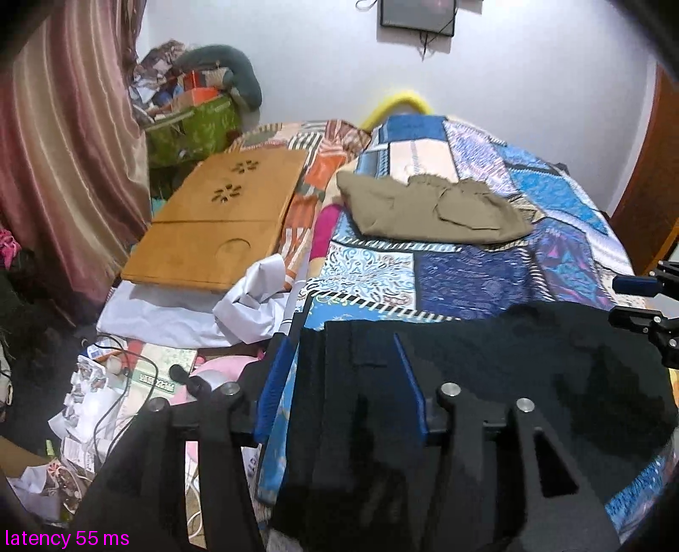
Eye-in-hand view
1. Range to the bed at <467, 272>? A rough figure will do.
Maybe 13 inches.
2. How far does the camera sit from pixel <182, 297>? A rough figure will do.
About 18 inches.
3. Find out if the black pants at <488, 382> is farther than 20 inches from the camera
No.
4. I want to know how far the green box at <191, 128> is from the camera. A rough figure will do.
The camera is 41 inches from the green box at <191, 128>.
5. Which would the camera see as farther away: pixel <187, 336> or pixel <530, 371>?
The more distant is pixel <187, 336>.
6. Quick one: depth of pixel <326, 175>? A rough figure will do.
31 inches from the camera.
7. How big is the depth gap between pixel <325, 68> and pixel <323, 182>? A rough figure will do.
Close to 15 inches.
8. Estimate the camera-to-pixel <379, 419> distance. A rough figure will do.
The depth is 6 inches.
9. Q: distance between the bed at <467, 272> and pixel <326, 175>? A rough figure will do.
About 23 inches apart.
